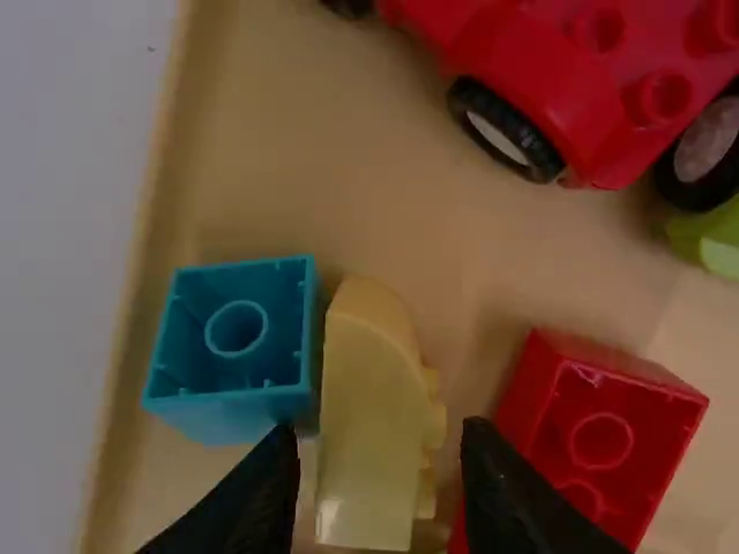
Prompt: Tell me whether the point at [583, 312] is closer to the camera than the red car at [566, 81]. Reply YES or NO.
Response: NO

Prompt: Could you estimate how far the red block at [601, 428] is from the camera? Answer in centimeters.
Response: 9.7

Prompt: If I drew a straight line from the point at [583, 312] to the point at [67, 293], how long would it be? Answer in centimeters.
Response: 13.3

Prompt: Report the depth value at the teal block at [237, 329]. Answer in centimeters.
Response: 9.3

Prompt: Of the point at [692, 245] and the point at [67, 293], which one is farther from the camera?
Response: point at [67, 293]

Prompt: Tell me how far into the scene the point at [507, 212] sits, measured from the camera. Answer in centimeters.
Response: 10.7

